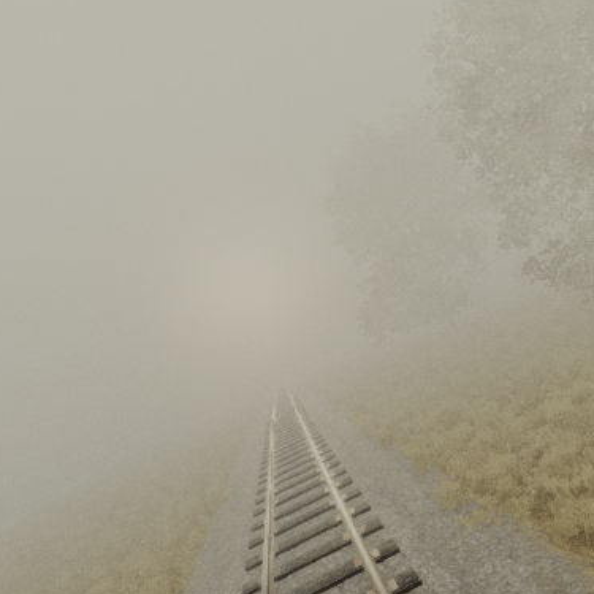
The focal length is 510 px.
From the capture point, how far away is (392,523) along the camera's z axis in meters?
8.04

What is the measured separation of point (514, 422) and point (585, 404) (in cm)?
165

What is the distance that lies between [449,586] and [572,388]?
809 cm

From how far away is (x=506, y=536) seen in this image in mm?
6443

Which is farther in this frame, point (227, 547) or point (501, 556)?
point (227, 547)

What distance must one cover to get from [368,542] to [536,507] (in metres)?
2.64

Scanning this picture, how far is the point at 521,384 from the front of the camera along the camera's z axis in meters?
14.2

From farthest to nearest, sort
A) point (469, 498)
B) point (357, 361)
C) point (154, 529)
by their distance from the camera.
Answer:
point (357, 361) > point (154, 529) > point (469, 498)

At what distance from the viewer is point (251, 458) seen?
2207 centimetres

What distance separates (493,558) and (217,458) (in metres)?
22.2

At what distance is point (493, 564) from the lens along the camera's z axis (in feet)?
19.3

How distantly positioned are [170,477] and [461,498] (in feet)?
76.9

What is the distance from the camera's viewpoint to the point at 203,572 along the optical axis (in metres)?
10.3

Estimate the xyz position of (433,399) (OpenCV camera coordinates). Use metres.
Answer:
(4.89, 3.73, 17.70)

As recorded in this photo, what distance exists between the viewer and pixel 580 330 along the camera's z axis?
58.8 feet

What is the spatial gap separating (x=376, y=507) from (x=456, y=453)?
2807mm

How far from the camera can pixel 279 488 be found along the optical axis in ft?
44.3

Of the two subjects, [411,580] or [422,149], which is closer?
[411,580]

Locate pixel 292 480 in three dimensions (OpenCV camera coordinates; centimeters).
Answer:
(-11, 522, 1402)

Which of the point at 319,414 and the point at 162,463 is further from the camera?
the point at 162,463

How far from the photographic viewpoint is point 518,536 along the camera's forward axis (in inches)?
249

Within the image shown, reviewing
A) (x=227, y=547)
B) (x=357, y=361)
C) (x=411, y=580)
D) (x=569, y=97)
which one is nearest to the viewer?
(x=411, y=580)
